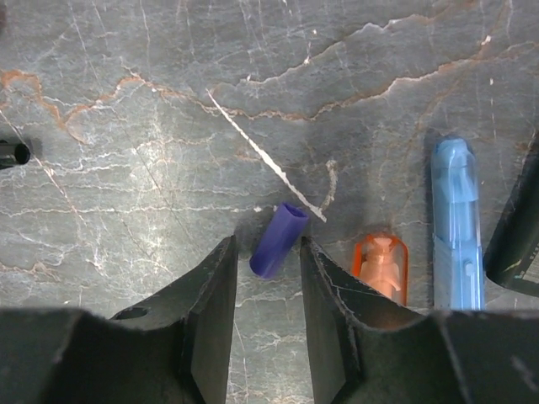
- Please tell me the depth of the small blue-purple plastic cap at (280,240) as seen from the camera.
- About 14.4 cm
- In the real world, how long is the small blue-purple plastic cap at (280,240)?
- About 3.3 cm
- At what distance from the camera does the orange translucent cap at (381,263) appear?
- About 14.0 cm
